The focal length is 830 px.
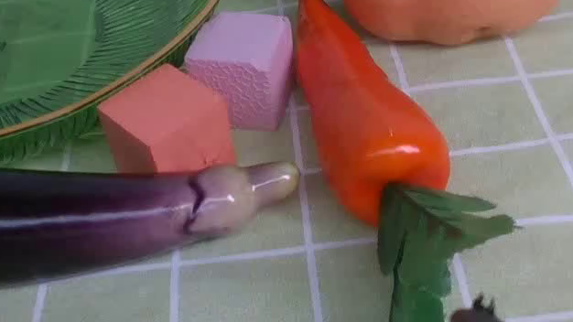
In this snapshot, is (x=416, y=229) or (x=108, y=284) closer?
(x=416, y=229)

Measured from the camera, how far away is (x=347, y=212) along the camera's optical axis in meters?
0.300

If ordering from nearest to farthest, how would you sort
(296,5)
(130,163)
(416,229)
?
1. (416,229)
2. (130,163)
3. (296,5)

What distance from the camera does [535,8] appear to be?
1.118 ft

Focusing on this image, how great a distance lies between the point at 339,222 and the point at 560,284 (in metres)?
0.076

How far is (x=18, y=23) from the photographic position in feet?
1.364

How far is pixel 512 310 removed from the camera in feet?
0.861

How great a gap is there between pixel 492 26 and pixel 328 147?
0.101 metres

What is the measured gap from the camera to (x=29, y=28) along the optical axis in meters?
0.410

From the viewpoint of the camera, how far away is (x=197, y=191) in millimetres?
278

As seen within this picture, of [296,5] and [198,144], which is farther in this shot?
[296,5]

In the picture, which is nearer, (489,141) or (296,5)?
(489,141)

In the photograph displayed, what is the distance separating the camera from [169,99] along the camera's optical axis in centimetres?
30.2

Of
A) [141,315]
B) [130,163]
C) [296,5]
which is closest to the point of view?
[141,315]

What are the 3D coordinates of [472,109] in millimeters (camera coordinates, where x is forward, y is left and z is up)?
(333, -73, 20)

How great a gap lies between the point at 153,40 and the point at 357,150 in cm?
15.1

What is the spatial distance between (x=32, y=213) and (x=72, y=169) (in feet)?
0.209

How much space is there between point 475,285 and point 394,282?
0.101ft

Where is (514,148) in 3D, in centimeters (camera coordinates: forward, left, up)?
(31.5, -8.5, 0.5)

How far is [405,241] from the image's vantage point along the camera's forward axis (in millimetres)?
251

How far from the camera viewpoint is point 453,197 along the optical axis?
261 millimetres

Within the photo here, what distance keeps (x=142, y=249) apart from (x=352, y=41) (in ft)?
0.402

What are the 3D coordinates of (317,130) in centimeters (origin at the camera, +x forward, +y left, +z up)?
(30.6, -1.1, 1.1)
